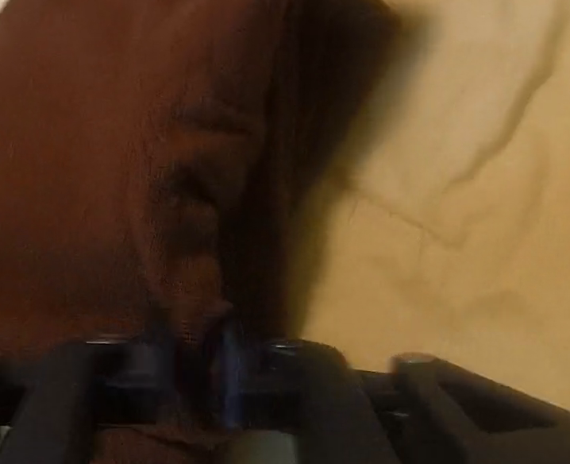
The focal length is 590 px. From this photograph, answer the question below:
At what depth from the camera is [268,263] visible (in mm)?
166

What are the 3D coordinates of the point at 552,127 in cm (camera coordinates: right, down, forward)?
(8.4, -3.0, 16.8)

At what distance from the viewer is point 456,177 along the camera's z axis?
0.176 metres

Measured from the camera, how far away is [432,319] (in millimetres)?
160

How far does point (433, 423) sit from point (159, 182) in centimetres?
9.4

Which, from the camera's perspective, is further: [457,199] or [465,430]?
[457,199]

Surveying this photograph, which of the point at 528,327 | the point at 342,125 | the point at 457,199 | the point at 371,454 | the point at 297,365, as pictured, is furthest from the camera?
the point at 342,125

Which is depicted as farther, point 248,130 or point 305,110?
point 305,110

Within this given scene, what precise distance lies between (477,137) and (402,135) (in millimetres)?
26

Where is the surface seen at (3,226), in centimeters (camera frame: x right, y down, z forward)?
(-10.0, -0.1, 19.5)

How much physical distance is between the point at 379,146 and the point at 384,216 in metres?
0.026

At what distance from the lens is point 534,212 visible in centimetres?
16.0

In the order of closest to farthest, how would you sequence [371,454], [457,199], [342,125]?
[371,454]
[457,199]
[342,125]

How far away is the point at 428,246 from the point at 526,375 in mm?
48

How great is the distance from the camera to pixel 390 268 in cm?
17.3

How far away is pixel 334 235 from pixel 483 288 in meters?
0.051

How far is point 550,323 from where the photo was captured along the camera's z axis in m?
0.145

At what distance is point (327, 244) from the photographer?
0.185m

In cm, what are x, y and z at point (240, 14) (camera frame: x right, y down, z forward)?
(-1.1, -6.0, 15.7)

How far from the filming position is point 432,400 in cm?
8.2

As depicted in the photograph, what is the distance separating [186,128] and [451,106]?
90 millimetres

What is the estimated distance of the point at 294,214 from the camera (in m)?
0.195

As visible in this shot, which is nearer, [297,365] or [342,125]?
[297,365]
